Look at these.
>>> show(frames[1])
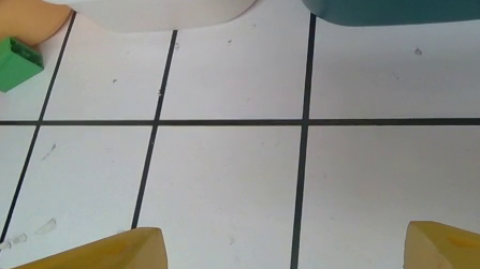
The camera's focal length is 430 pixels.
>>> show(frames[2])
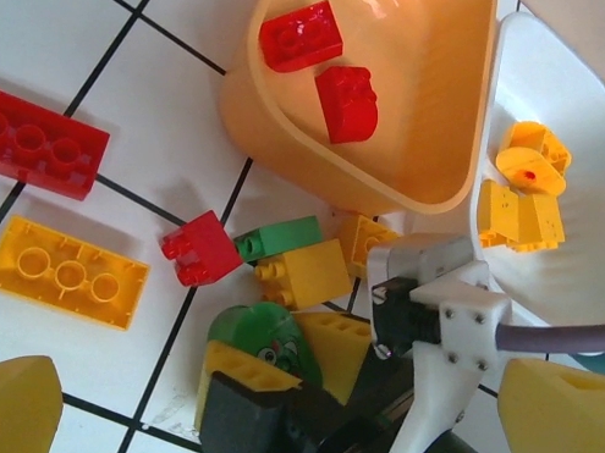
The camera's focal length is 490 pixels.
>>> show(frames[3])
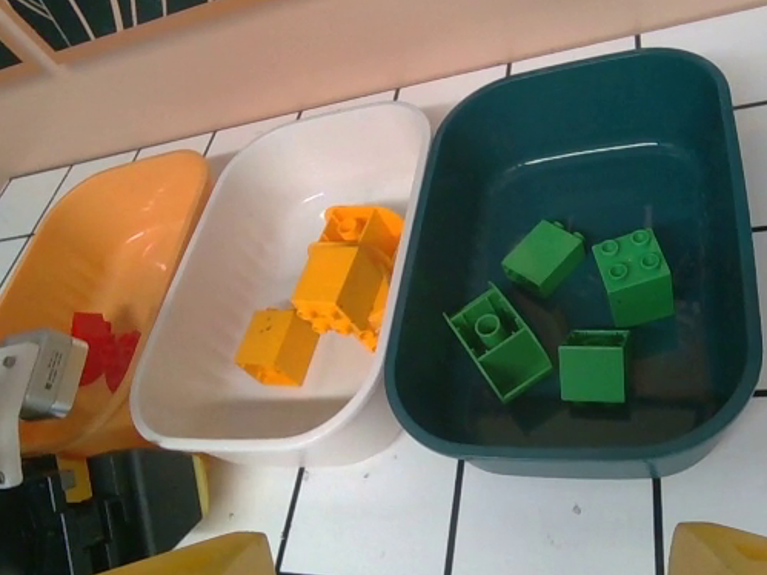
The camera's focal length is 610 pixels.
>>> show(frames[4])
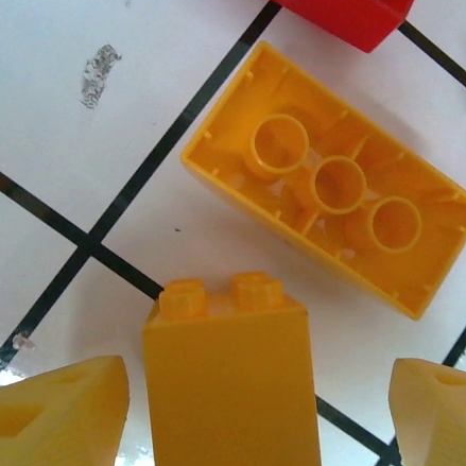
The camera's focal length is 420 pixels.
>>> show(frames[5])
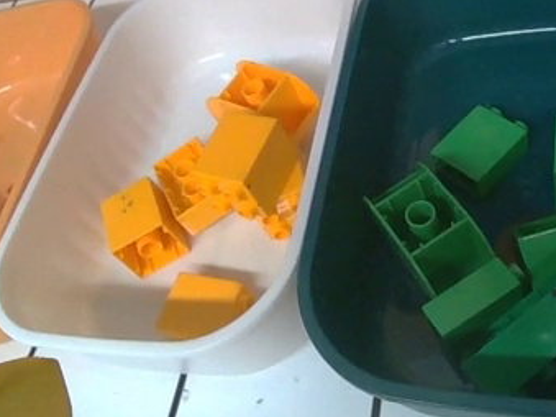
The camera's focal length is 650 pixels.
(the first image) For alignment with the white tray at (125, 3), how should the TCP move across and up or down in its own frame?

Left 9.1cm, up 0.7cm.

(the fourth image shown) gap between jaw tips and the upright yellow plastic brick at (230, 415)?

1.5cm.

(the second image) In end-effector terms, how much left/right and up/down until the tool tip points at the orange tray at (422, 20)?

Right 12.0cm, up 3.3cm.

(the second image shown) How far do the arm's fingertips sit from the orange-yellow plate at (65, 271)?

15.3cm.

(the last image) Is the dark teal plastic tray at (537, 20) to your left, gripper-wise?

Nope.

